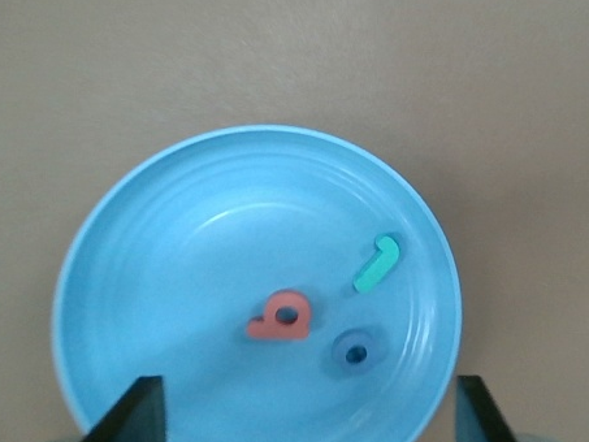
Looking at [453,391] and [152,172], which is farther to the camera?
[453,391]

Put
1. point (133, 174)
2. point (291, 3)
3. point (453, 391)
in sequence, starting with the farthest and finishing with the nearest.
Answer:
point (453, 391), point (291, 3), point (133, 174)

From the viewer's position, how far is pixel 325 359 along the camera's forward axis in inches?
10.79

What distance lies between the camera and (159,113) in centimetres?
26.1

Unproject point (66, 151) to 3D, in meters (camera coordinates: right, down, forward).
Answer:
(-0.113, -0.035, 0.261)

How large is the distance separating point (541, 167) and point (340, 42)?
0.443 ft

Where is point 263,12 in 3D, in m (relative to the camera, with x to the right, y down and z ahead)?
(-0.016, -0.108, 0.258)

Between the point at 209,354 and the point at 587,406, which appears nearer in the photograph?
the point at 209,354

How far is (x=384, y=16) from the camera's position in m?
0.262

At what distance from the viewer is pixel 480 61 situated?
0.876 feet

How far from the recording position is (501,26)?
0.265 meters

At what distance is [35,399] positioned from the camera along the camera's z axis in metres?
0.275

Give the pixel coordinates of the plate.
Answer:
(183,255)

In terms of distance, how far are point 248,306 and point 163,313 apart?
43mm

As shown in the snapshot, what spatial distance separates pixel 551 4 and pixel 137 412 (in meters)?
0.283

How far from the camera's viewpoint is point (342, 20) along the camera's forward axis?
261 millimetres

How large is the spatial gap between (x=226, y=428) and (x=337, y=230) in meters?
0.119

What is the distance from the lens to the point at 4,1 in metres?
0.251
